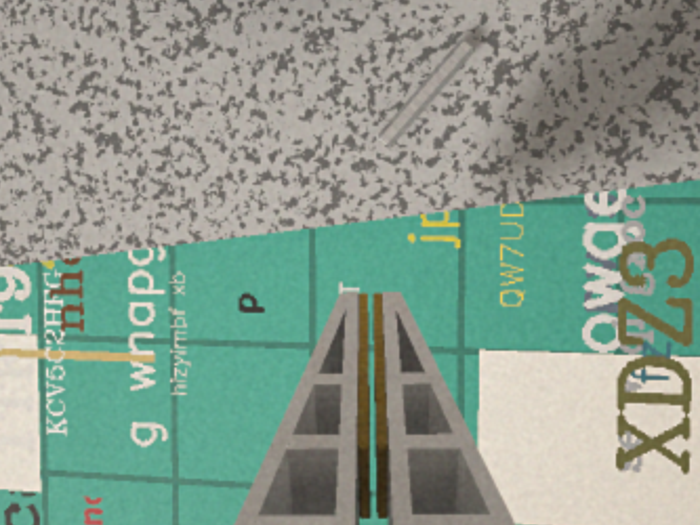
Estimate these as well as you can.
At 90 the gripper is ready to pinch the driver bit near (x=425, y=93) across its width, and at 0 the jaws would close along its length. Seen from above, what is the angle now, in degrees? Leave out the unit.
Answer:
48
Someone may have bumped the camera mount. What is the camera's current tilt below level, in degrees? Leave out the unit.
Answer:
79
